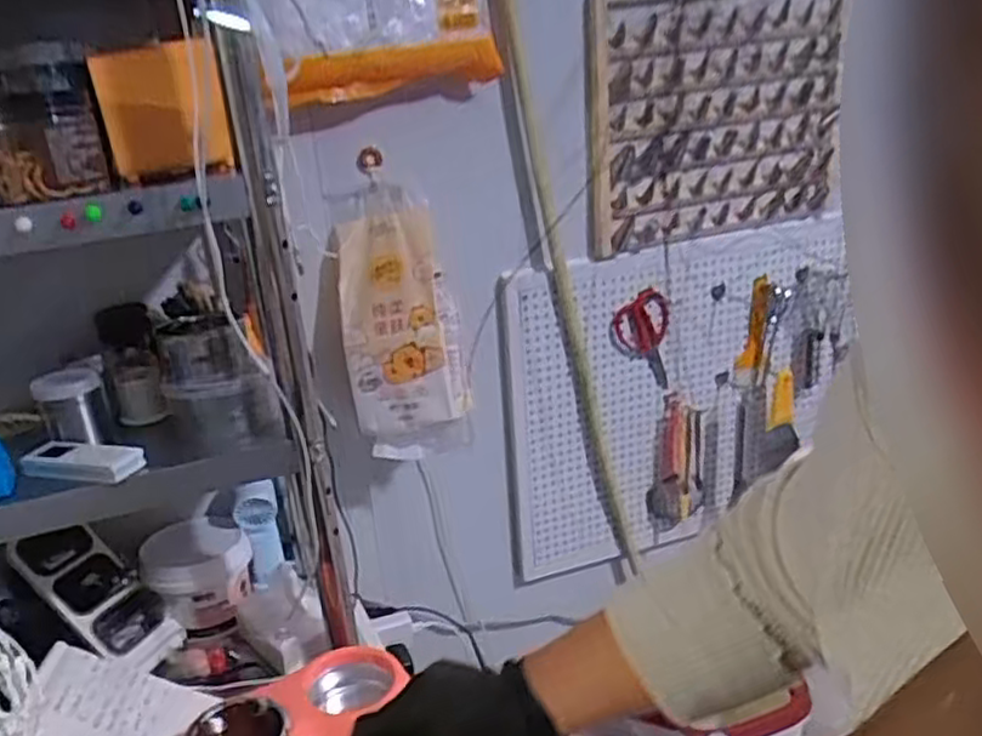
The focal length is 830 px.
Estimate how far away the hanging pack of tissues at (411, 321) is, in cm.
104.6
